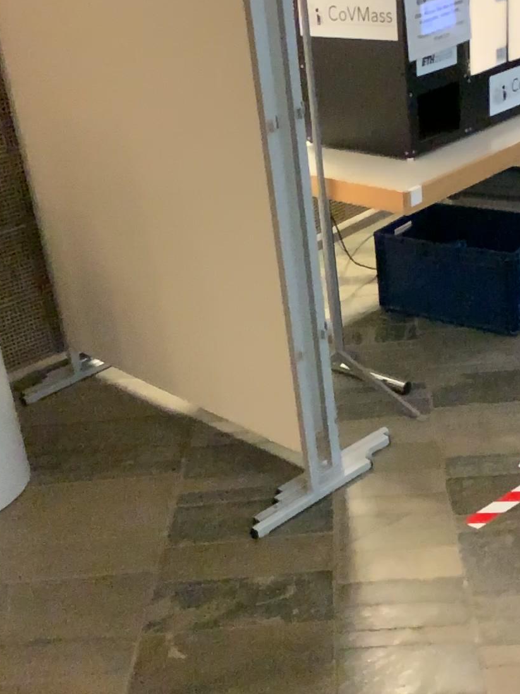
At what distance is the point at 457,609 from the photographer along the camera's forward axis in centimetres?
230

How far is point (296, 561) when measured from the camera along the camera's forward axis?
8.34 ft

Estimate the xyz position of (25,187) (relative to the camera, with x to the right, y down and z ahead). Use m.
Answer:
(-0.80, -0.55, 3.44)

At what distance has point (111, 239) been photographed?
10.1ft

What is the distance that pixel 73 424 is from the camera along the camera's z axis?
3355 millimetres

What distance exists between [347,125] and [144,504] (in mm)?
1315

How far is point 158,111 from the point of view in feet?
8.59

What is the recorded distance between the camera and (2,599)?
2.56 meters

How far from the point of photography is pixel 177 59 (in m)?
2.47

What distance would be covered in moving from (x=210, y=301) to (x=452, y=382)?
36.9 inches

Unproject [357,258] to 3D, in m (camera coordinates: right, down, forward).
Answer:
(0.37, -0.34, 3.79)

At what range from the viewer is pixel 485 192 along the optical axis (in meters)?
3.94

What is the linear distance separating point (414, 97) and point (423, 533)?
4.33 ft

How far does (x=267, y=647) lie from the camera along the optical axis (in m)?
2.28

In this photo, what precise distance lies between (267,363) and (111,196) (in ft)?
2.41

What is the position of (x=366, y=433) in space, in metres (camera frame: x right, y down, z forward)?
(0.32, 0.26, 2.99)
